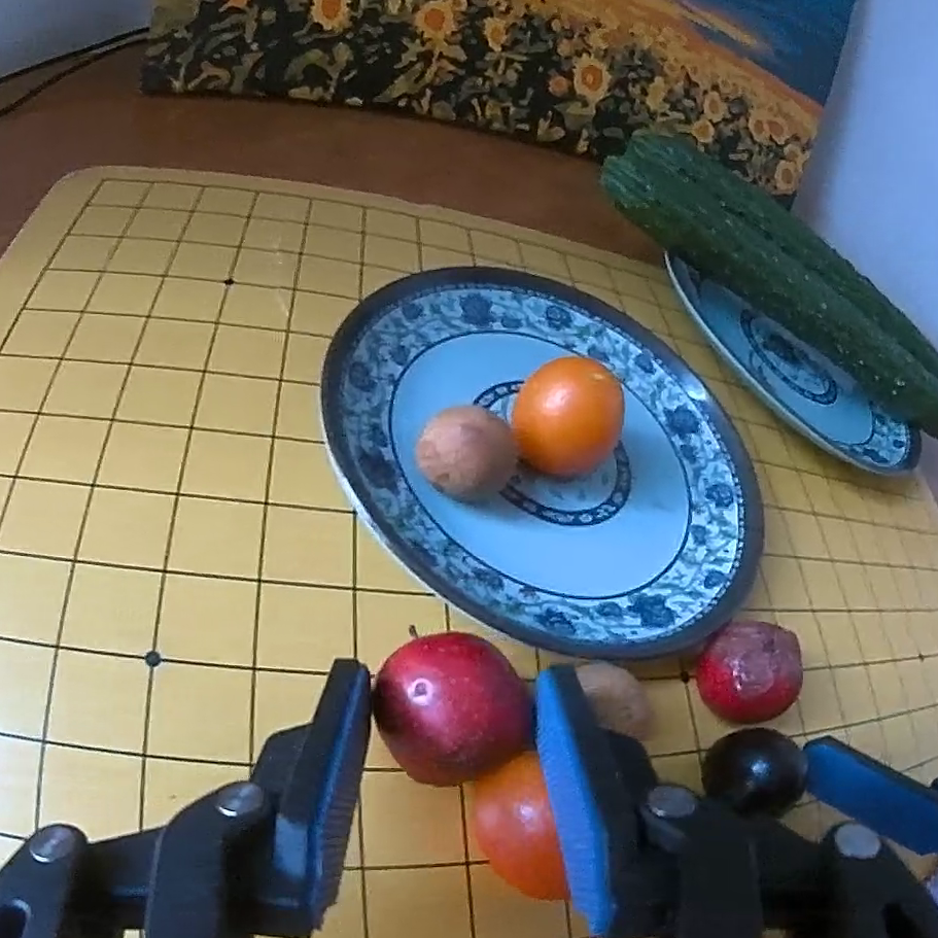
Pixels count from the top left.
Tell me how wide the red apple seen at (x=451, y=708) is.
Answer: 2.8 cm
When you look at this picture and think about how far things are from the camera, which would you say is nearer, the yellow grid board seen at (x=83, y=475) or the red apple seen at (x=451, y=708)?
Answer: the red apple
